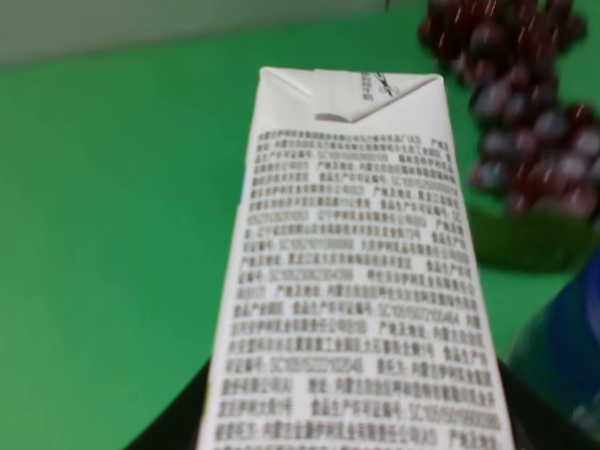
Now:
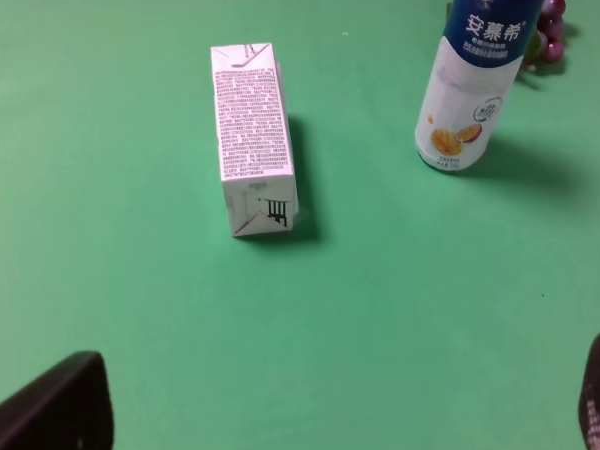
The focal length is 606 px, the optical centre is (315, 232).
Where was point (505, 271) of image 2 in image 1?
out of view
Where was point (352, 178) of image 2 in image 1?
out of view
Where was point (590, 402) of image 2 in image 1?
on the gripper
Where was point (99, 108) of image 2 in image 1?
out of view
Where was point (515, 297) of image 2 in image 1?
out of view
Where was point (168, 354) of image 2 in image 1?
out of view
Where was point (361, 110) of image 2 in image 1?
hidden
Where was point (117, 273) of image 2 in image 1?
out of view
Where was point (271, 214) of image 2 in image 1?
out of view
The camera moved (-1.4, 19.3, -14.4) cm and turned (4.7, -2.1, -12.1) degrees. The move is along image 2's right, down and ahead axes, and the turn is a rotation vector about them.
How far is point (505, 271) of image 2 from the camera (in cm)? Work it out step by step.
In image 1: out of view, so can't triangulate
Estimated depth: about 38.9 cm
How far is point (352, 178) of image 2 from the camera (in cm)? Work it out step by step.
In image 1: out of view, so can't triangulate
Estimated depth: about 42.3 cm
